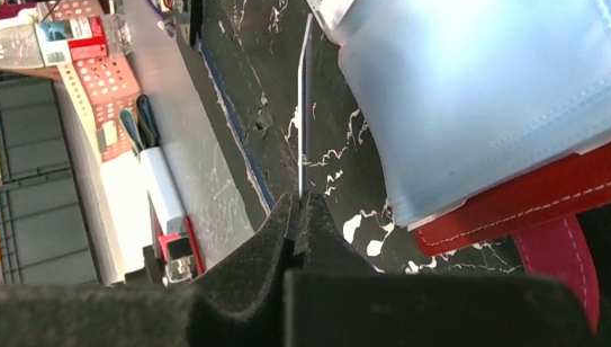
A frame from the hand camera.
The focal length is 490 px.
**The spot at <3, 187> to the spot at <60, 166>, how far, in inches? Roughly is fine.**
Roughly 10 inches

**The spot at <158, 176> to the spot at <230, 27>, how far, in inches? Roughly is fine.**
Roughly 18 inches

**The spot at <100, 16> to the spot at <69, 63>, how far, in inches? Roughly is fine.**
Roughly 3 inches

**How much distance separates the camera from the spot at <230, 27>, in inches? Roughly is fine.**
Roughly 13 inches

